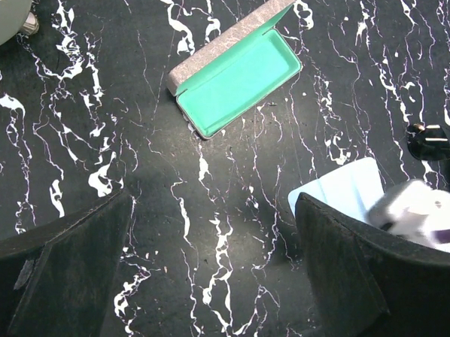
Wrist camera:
> Determine the axial distance between the fingertips and the light-blue cloth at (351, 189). A rough figure will do. Say it as you would aloud.
fifteen centimetres
> Should the end effector go left or right so it's aligned with the light-blue cloth?
right
